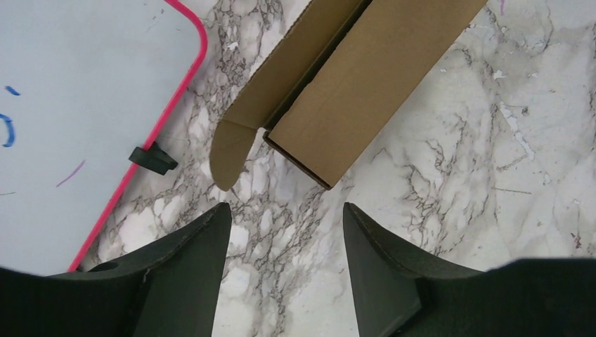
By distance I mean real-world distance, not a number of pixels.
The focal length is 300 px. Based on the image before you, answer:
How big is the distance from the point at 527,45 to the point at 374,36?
0.165 meters

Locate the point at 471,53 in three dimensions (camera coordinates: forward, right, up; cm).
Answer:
(24.6, 13.9, 9.7)

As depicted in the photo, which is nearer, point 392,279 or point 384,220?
point 392,279

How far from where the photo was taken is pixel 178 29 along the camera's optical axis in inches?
8.69

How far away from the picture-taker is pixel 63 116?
0.211 metres

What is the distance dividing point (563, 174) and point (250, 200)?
26.5cm

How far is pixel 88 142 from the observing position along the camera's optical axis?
0.229 m

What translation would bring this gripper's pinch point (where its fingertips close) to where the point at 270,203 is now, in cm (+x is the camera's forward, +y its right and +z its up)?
(12.7, -2.0, -1.0)

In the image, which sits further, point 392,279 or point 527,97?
point 527,97

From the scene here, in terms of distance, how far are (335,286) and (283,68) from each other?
0.209 m

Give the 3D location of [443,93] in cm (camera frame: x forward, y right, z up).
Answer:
(25.1, 11.8, 6.6)

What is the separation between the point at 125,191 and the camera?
11.44 inches

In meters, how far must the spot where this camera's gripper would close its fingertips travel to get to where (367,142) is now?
0.060

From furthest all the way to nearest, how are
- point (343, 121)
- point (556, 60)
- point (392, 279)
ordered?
point (556, 60) → point (343, 121) → point (392, 279)

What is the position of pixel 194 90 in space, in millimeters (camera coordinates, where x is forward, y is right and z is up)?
(274, -96, 73)

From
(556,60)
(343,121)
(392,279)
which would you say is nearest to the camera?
(392,279)

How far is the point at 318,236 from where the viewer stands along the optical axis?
275 mm

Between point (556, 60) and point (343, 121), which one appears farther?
point (556, 60)

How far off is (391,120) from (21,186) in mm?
288

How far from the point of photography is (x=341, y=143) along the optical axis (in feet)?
0.556

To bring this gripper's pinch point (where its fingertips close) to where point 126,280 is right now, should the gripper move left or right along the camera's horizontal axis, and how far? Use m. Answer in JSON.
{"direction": "left", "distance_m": 0.027}

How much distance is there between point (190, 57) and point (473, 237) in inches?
10.91

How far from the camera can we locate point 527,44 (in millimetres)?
241

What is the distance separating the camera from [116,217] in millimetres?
295

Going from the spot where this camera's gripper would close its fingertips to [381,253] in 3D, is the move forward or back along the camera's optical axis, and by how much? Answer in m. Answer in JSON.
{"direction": "back", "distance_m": 0.062}

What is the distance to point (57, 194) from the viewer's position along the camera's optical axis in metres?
0.236

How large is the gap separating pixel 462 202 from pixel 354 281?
181mm
